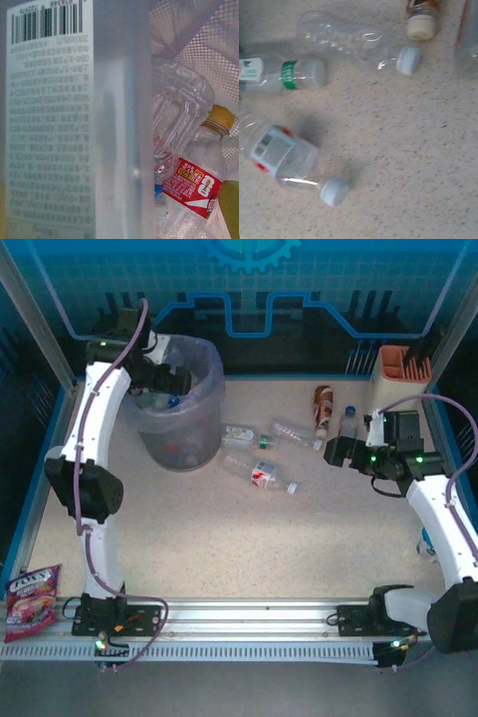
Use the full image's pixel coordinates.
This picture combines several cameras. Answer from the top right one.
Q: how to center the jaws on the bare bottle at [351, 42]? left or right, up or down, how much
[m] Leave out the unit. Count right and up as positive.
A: (-0.010, 0.040)
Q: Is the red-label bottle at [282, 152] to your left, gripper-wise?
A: yes
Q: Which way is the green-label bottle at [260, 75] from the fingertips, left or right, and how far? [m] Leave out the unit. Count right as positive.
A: -0.131
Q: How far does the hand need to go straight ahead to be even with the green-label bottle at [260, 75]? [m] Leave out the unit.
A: 0.265
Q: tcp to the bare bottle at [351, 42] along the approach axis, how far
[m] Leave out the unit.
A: 0.243
